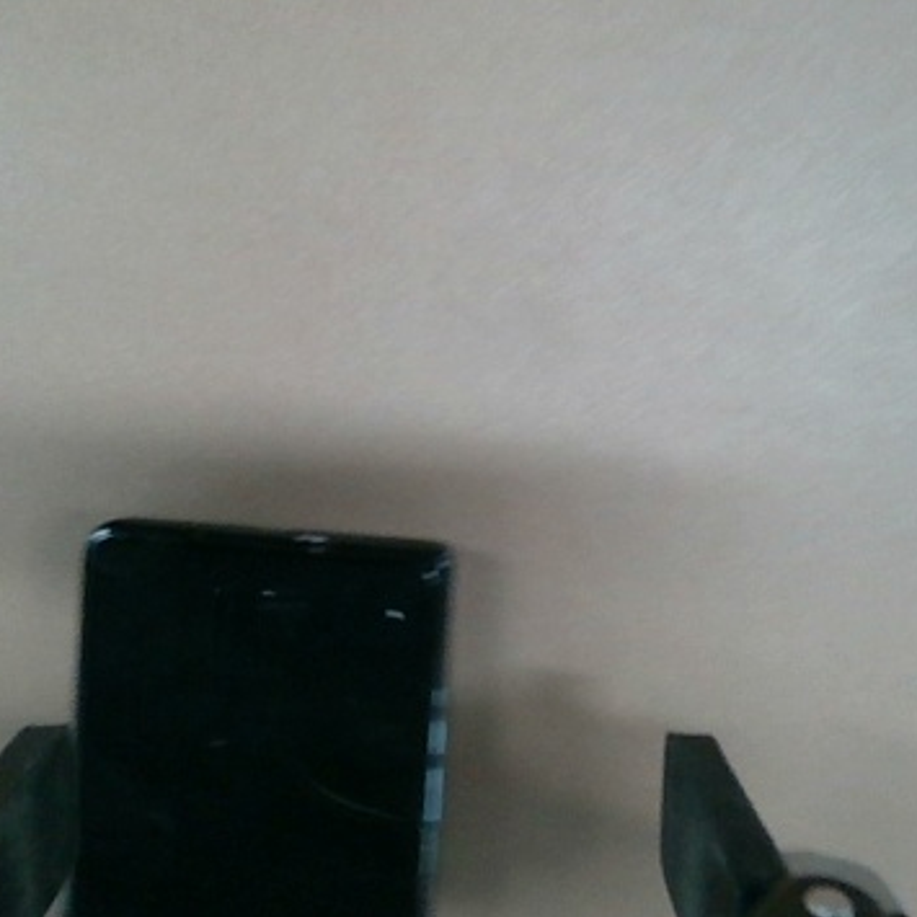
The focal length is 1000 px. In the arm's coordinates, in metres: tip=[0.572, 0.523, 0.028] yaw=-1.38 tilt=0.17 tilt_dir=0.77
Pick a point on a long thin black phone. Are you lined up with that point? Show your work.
Long thin black phone: at (257, 760)
Spot straight below the gripper: (386, 732)
Gap right in the picture ≈ -0.023 m
Gap up in the picture ≈ -0.006 m
Picture right, in the arm's axes = (cos(yaw), sin(yaw)) = (cos(-1.38), sin(-1.38)) = (0.190, -0.982)
Picture up, in the arm's axes = (-sin(yaw), cos(yaw)) = (0.982, 0.190)
Move = gap right × picture right + gap up × picture up = -0.023 × (0.190, -0.982) + (-0.006) × (0.982, 0.190) = (-0.010, 0.021) m
Goal = tip + move = (0.572, 0.523) + (-0.010, 0.021) = (0.562, 0.544) m
Length of the move = √((-0.010)² + 0.021²) = 0.023 m
Lined up (within 0.02 m)? 0.023 ≥ 0.02, so no
